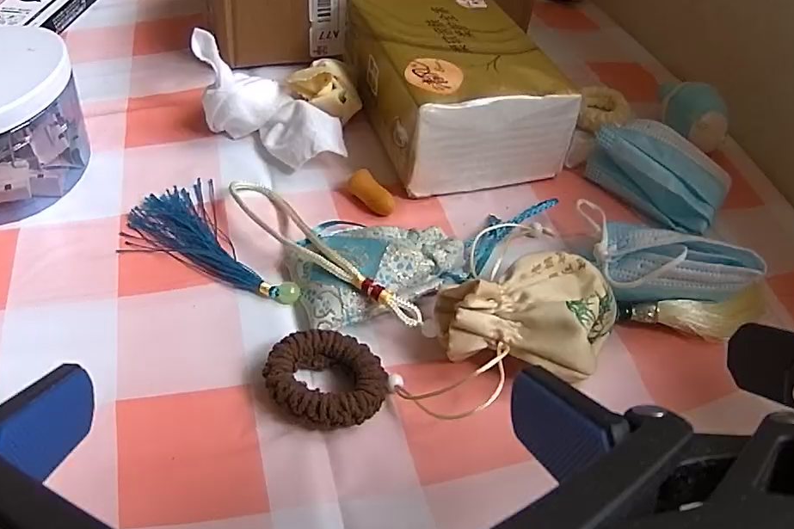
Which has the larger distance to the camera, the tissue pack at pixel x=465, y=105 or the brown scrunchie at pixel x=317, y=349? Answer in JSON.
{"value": "tissue pack"}
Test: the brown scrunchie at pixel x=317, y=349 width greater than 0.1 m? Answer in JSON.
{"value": false}
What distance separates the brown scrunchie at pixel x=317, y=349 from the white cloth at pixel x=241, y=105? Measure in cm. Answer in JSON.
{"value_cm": 16}
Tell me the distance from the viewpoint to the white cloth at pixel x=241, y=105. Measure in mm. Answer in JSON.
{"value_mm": 351}
